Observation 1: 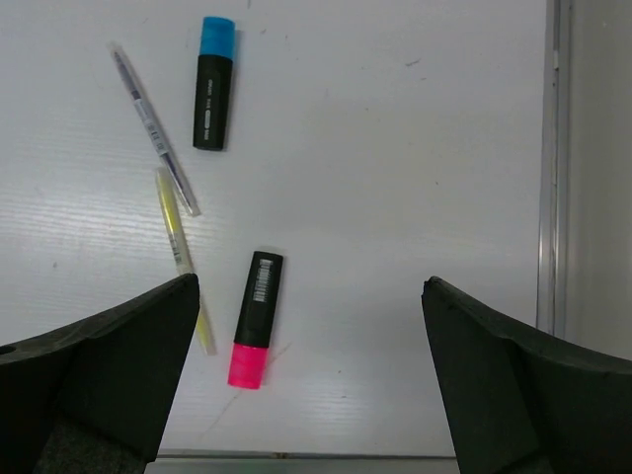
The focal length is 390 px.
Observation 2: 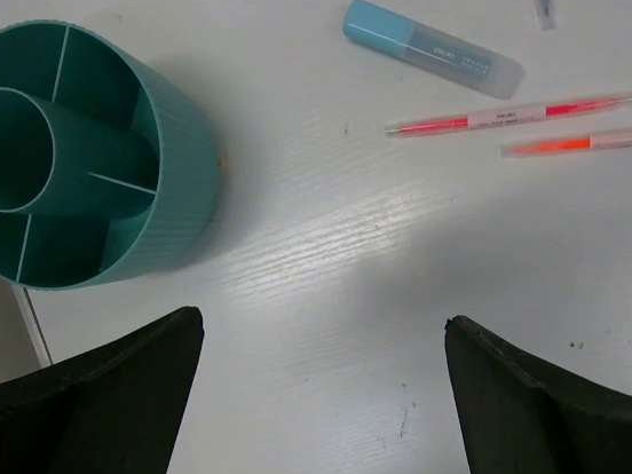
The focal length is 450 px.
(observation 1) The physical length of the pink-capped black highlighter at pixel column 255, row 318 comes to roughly 10.5 cm.
